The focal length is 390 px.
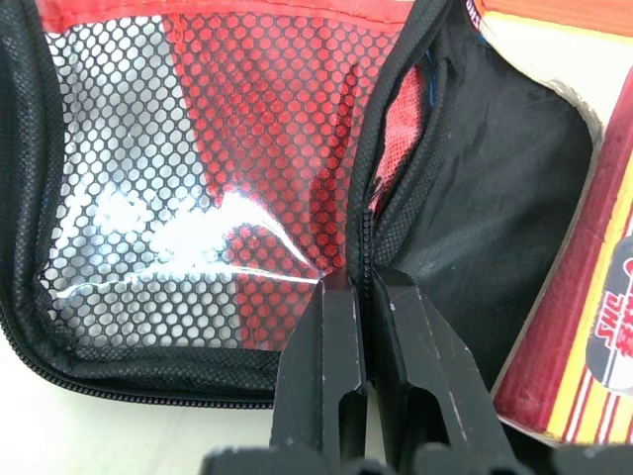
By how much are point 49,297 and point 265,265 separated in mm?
59

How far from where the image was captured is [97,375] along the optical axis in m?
0.097

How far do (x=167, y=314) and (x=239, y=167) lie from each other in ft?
0.148

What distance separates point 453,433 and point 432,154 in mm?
68

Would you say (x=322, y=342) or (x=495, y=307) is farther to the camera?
(x=495, y=307)

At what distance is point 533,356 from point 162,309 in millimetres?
95

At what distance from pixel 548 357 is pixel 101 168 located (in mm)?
129

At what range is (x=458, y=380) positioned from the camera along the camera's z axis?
61mm

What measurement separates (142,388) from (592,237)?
11.8 centimetres

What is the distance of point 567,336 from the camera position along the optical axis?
8.9 cm

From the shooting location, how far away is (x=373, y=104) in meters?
0.095

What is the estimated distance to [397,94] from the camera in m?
0.097

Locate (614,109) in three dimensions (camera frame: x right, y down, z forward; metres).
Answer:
(0.088, -0.037, 0.112)

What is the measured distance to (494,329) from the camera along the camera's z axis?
107 mm

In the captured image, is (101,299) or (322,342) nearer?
(322,342)

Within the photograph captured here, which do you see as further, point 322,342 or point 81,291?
point 81,291

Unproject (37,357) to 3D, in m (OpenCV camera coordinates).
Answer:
(-0.071, 0.031, 0.101)

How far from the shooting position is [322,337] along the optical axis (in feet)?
0.224

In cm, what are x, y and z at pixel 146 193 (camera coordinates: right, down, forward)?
(-4.8, -1.3, 11.4)

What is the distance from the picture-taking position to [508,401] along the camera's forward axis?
9.3 cm

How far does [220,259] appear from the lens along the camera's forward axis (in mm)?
112
